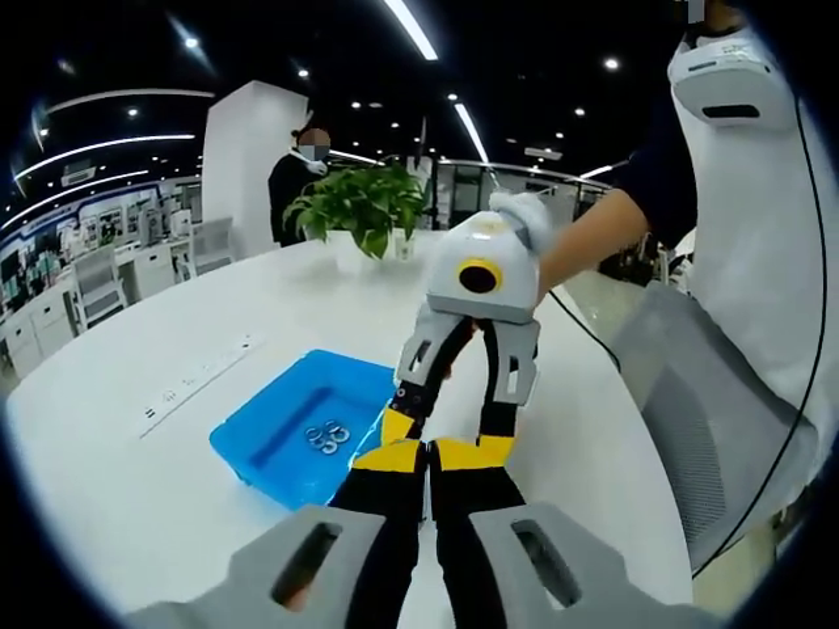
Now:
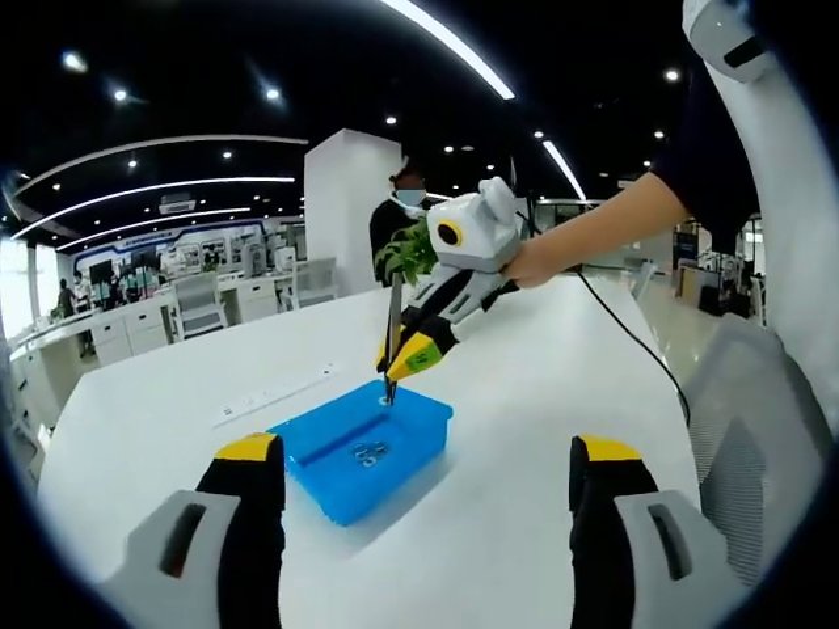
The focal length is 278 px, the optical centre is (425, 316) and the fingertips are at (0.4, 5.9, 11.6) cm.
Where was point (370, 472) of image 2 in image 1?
[334, 459]
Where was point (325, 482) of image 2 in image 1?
[286, 480]
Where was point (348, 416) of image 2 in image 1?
[289, 397]
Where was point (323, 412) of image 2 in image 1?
[263, 397]
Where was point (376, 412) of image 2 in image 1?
[316, 386]
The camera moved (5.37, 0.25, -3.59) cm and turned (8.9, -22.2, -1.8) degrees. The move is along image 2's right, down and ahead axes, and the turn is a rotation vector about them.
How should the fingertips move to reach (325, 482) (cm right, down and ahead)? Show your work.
In image 1: (286, 480)
Lens distortion: too large to triangulate
Depth by eye ≈ 22.8 cm
Right of the camera ≈ -9.9 cm
Down from the camera ≈ 16.6 cm
Offset = (right, down, depth) − fingertips = (-9.9, 16.6, 22.8) − (0.4, 5.9, 11.6) = (-10.3, 10.7, 11.2) cm
Between the fingers? no
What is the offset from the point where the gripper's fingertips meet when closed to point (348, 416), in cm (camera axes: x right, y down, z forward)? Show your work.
In image 1: (289, 397)
Lens distortion: too large to triangulate
Depth by eye ≈ 31.0 cm
Right of the camera ≈ -9.3 cm
Down from the camera ≈ 12.0 cm
Offset = (right, down, depth) − fingertips = (-9.3, 12.0, 31.0) − (0.4, 5.9, 11.6) = (-9.7, 6.1, 19.4) cm
Between the fingers? no
